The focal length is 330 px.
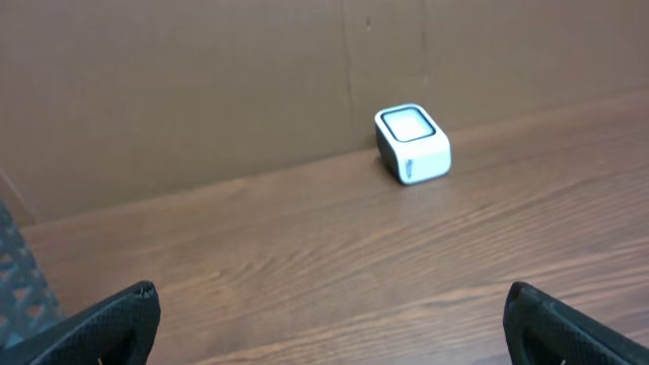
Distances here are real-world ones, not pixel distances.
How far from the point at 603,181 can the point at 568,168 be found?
51mm

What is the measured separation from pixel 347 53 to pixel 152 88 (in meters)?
0.344

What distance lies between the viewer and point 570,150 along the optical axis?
543mm

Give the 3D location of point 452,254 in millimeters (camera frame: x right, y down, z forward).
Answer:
(148, 83, 383)

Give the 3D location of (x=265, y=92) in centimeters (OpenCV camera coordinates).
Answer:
(-11.0, -16.5, 59.5)

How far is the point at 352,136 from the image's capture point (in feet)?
2.159

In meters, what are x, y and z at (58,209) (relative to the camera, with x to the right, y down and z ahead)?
(-0.524, 0.050, 0.637)

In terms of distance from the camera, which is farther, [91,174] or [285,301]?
[91,174]

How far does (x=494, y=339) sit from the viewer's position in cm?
28.8

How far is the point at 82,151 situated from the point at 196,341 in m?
0.462

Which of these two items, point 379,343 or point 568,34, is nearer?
point 379,343

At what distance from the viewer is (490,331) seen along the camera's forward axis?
0.295 meters

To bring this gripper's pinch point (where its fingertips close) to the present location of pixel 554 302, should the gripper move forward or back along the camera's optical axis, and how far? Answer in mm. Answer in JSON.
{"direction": "back", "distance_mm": 21}

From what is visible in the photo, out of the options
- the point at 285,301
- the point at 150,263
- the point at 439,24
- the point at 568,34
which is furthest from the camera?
the point at 568,34

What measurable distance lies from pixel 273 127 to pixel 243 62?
0.125m

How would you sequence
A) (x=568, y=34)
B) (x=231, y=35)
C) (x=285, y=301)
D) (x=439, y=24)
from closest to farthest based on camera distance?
(x=285, y=301), (x=231, y=35), (x=439, y=24), (x=568, y=34)

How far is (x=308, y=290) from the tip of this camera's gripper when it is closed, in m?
0.289

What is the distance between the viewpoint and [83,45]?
1.705ft

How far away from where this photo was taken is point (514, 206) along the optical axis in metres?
0.441

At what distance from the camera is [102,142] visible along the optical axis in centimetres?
59.3

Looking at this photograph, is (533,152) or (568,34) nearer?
(533,152)

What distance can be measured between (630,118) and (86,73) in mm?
969

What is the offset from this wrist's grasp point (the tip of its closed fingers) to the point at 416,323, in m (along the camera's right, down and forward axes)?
(0.087, 0.100, 0.218)

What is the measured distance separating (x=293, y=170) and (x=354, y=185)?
139 millimetres

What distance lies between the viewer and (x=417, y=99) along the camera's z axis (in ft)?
2.120

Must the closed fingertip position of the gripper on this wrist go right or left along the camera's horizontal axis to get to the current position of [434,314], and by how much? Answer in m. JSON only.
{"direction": "right", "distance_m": 0.107}

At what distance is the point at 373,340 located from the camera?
306 mm
